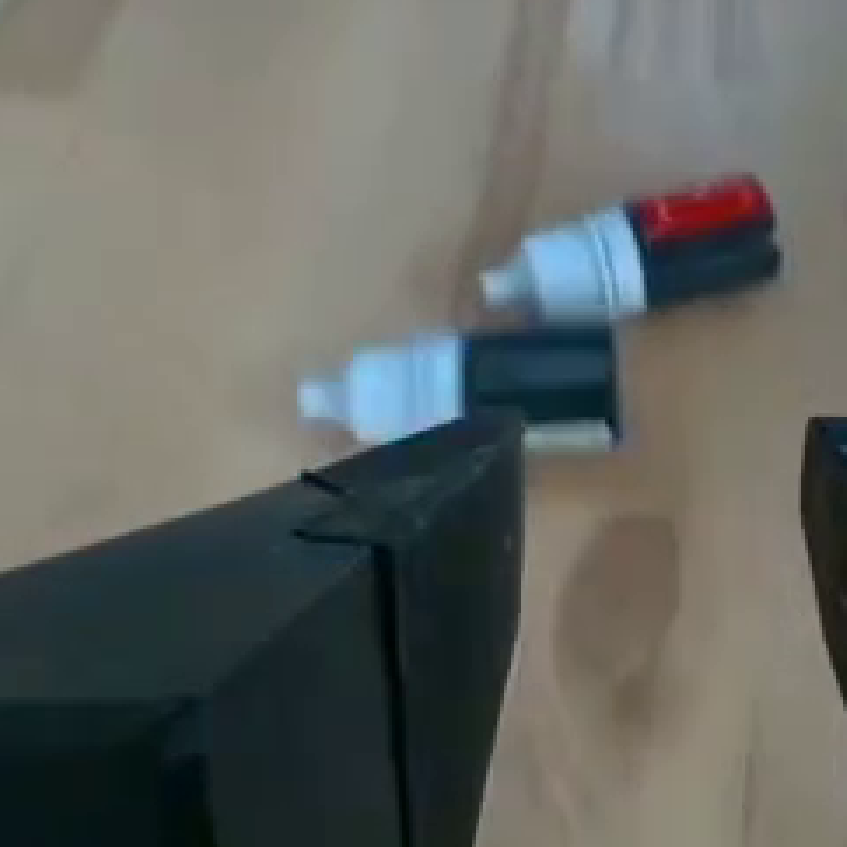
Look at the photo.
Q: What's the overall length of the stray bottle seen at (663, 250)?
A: Best guess, 48 millimetres.
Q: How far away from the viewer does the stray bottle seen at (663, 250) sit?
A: 178 millimetres, roughly.
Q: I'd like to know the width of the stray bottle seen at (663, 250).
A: Best guess: 17 millimetres.
